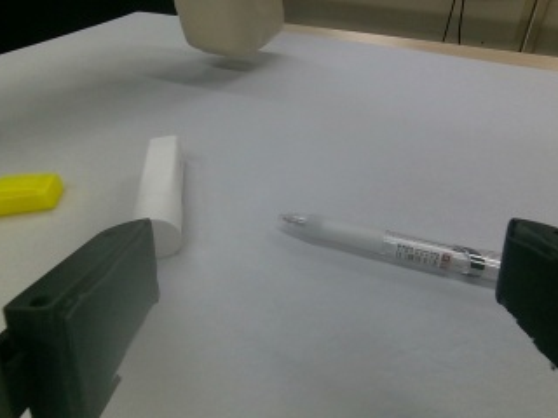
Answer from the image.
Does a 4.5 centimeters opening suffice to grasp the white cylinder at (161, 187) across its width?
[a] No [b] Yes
b
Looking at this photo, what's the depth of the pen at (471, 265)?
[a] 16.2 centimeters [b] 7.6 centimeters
a
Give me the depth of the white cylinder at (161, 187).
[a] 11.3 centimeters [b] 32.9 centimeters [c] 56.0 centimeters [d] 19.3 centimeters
d
